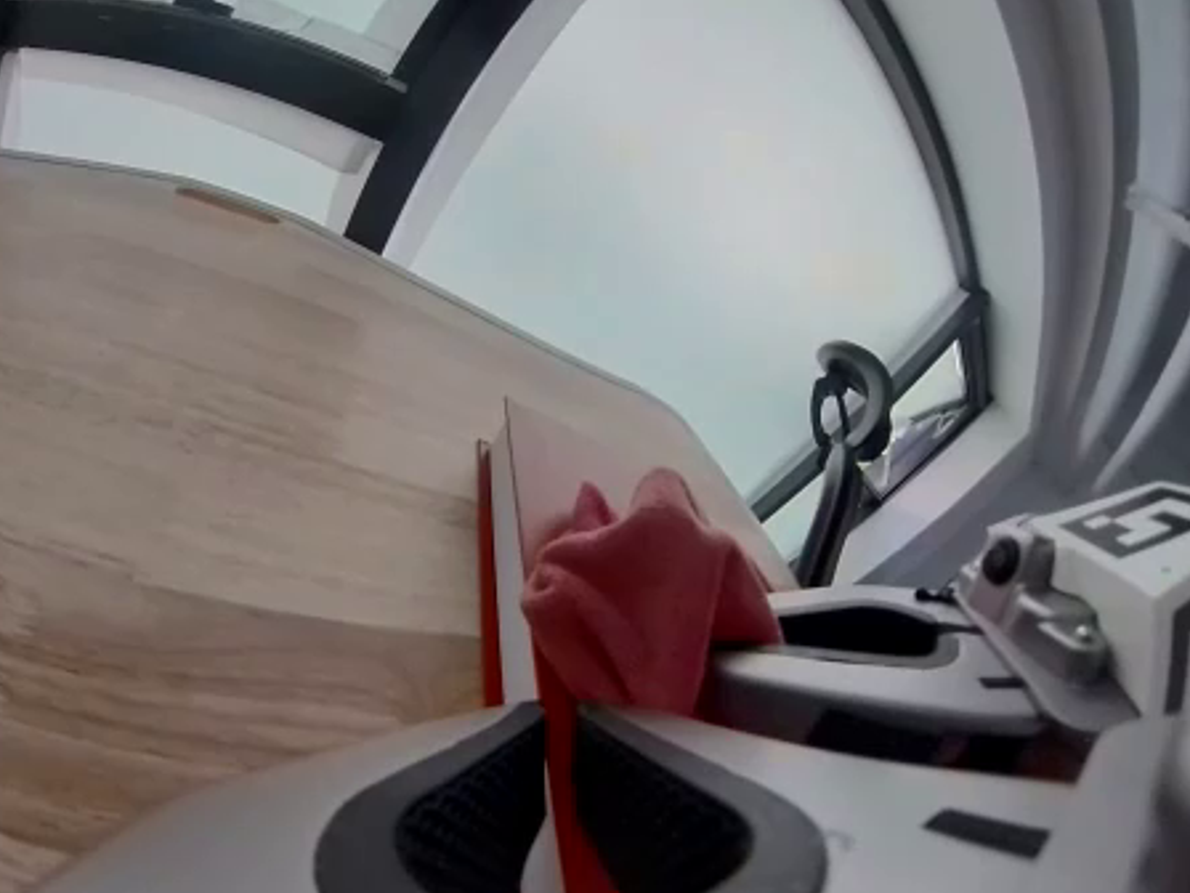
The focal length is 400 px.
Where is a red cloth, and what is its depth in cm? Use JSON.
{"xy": [628, 599], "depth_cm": 10.5}
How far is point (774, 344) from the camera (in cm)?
107.2
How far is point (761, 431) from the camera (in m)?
1.333
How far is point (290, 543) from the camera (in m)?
0.131
